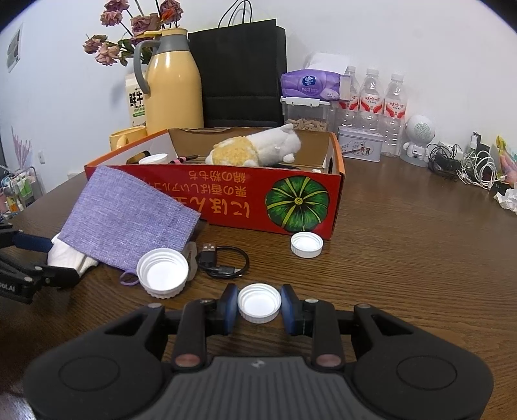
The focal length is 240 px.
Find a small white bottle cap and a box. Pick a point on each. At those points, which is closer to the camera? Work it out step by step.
Small white bottle cap: at (259, 306), depth ~ 13.9 cm
Box: at (226, 200), depth ~ 23.5 cm
Depths: 13.9 < 23.5
Answer: small white bottle cap
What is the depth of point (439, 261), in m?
0.204
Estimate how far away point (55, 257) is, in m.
0.192
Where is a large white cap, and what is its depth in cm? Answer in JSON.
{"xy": [162, 273], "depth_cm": 17.2}
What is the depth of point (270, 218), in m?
0.235
